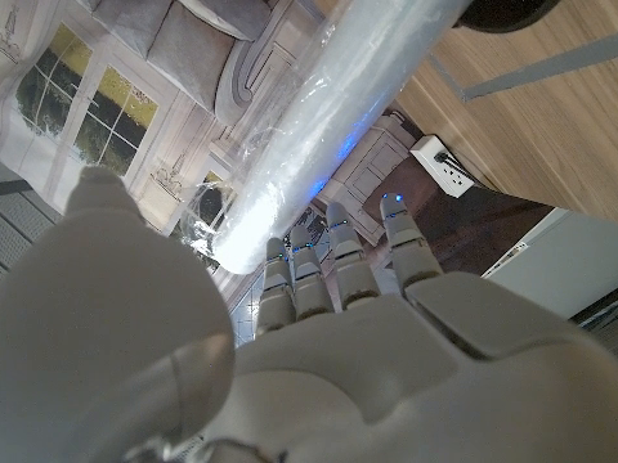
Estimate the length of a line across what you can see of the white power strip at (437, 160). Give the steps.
Actual size ≈ 14.9 cm
Edge pixels: (419, 139), (463, 191)
Apparent size = sqrt((463 - 419)^2 + (191 - 139)^2) = 68 px
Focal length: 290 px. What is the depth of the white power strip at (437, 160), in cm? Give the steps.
Depth = focal length * actual size / apparent size = 290 * 14.9 / 68 = 63.5 cm
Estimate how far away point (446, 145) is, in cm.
63.5
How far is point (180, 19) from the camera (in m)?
0.678
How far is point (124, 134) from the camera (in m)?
0.771
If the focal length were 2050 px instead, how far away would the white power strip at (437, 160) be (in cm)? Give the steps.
Depth = focal length * actual size / apparent size = 2050 * 14.9 / 68 = 449.2 cm
